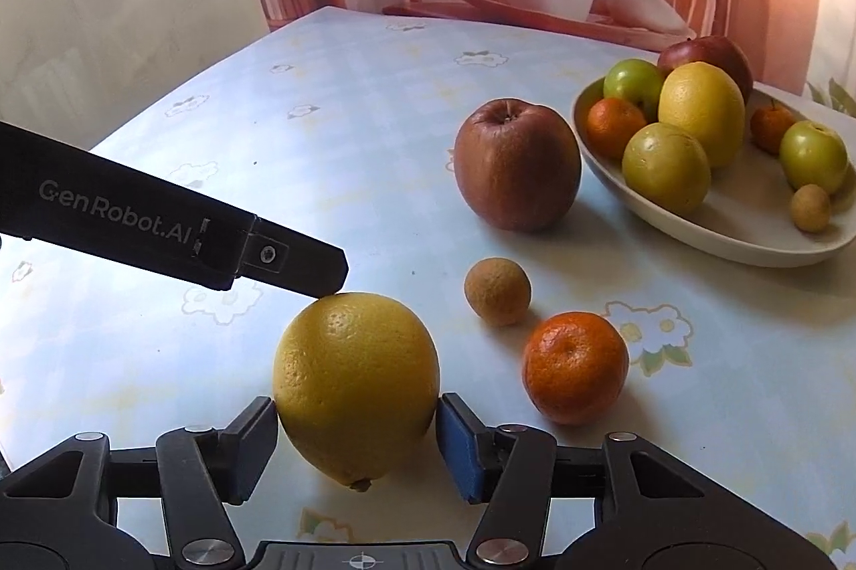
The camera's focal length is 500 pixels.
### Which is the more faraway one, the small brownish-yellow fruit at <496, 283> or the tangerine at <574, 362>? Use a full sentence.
Ranking the small brownish-yellow fruit at <496, 283> and the tangerine at <574, 362> by depth, the farther comes out as the small brownish-yellow fruit.

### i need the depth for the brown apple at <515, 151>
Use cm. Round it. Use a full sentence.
In this image, the depth of the brown apple at <515, 151> is roughly 21 centimetres.

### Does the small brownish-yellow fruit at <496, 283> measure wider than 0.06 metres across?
nope

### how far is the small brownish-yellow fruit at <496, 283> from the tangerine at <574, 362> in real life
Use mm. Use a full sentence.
A straight line from the tangerine at <574, 362> to the small brownish-yellow fruit at <496, 283> would be 50 millimetres long.

